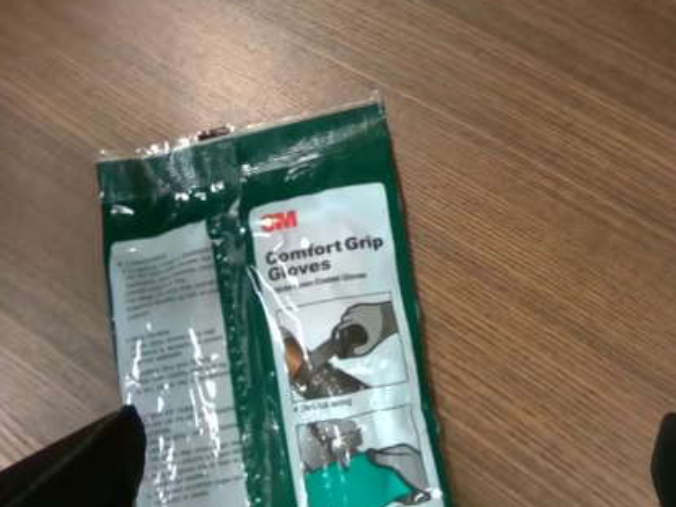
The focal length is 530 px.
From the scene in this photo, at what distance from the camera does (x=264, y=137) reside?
252 mm

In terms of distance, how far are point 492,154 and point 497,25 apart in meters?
0.063

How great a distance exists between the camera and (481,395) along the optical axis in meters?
0.221

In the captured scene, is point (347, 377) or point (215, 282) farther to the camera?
point (215, 282)

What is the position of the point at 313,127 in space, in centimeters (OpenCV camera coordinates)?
(-1.1, -5.8, 24.8)

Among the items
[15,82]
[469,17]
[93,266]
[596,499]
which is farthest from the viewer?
[15,82]

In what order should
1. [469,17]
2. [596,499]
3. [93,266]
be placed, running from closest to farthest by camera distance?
[596,499]
[469,17]
[93,266]

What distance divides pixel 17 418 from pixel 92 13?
7.95 inches

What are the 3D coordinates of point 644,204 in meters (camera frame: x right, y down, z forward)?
(0.133, -0.021, 0.215)

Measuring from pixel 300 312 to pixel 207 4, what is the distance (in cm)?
16.3

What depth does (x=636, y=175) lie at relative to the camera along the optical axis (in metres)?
0.218

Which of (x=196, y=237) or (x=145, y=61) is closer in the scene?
(x=196, y=237)

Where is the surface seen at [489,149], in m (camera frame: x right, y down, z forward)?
(0.069, -0.047, 0.233)

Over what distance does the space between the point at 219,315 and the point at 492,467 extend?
0.439 feet

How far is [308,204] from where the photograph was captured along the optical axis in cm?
23.5

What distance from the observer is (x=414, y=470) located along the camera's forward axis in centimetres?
21.4

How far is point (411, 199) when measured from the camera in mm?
238

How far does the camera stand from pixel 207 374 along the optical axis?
237 mm

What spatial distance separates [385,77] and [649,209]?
0.133 meters

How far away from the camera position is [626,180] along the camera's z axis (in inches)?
8.59

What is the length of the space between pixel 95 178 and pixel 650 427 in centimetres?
27.8

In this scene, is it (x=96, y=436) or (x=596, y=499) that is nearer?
(x=96, y=436)

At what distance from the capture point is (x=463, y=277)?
8.99 inches
